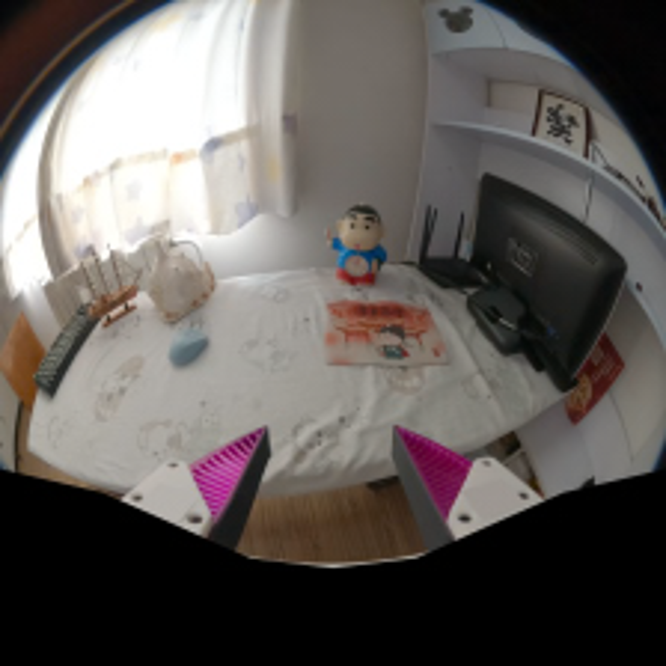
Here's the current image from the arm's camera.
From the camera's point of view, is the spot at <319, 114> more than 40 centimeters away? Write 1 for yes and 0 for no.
1

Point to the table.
<269, 417>

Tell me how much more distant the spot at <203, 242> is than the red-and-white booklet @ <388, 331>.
26 centimeters.

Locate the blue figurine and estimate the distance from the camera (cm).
<358, 248>, 62 centimeters

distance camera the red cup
I can't see the red cup here.

